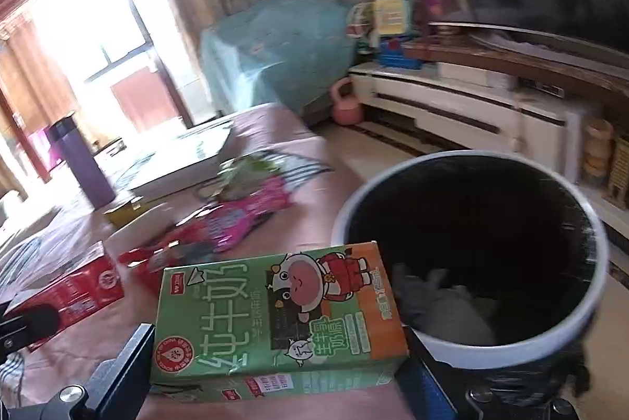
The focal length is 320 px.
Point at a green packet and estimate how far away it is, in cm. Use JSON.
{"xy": [311, 321], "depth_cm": 10.0}
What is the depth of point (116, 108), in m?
3.29
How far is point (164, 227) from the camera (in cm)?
32.4
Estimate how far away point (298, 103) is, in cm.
157.9
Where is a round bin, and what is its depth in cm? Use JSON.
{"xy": [512, 232], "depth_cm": 24.5}
